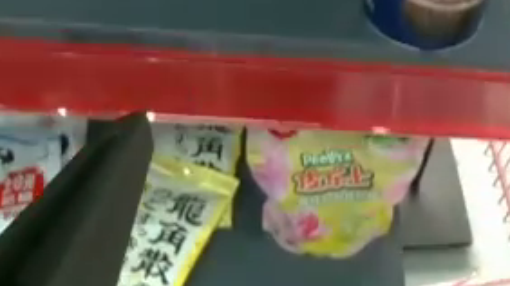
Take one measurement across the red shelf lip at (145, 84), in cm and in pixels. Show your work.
Actual span ≈ 3.2 cm
Endpoints: (144, 110), (148, 48)
Apparent span = sqrt((148 - 144)^2 + (110 - 48)^2) = 62 px
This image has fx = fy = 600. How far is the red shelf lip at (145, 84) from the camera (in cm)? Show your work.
Distance = focal length * actual span / apparent span = 600 * 3.2 / 62 = 31.0 cm
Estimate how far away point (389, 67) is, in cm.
29.3
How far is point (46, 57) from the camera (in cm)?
28.6
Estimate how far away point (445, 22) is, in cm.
28.0
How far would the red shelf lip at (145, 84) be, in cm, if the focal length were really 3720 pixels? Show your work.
Distance = focal length * actual span / apparent span = 3720 * 3.2 / 62 = 192.0 cm
